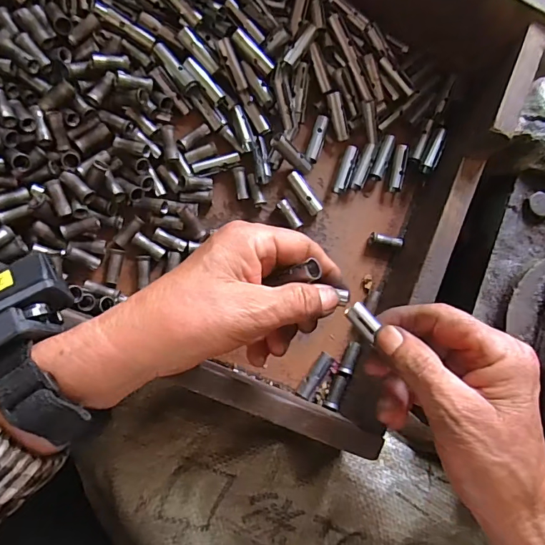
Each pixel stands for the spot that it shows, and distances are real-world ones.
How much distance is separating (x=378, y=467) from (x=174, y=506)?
15.0cm

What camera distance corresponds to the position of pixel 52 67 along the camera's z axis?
0.30 metres

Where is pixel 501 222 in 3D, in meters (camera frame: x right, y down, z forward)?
(0.178, -0.039, 0.340)

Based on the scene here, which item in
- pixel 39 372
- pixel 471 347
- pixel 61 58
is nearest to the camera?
pixel 39 372

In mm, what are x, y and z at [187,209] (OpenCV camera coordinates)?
(-61, -45, 318)

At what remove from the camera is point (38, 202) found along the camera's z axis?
0.973 feet

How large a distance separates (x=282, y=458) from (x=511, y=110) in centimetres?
29.3

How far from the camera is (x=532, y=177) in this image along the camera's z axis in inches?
13.49

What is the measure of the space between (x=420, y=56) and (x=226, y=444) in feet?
1.14

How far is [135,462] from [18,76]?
0.28 m

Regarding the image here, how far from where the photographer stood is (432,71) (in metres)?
0.36

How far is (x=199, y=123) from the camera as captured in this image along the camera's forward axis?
34.0 cm

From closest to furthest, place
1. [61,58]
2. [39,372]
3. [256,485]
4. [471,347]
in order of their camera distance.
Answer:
1. [39,372]
2. [471,347]
3. [61,58]
4. [256,485]

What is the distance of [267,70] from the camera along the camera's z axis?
1.068 ft

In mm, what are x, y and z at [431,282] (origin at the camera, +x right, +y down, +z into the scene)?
(109, 7, 300)

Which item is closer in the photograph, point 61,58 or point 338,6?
point 61,58

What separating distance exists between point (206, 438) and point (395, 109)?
29.7 cm

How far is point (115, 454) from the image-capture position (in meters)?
0.31

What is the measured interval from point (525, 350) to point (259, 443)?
19.6 cm

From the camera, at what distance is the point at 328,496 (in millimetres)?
325

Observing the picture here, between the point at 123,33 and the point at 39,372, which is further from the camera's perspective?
the point at 123,33

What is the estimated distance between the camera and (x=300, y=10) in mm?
328
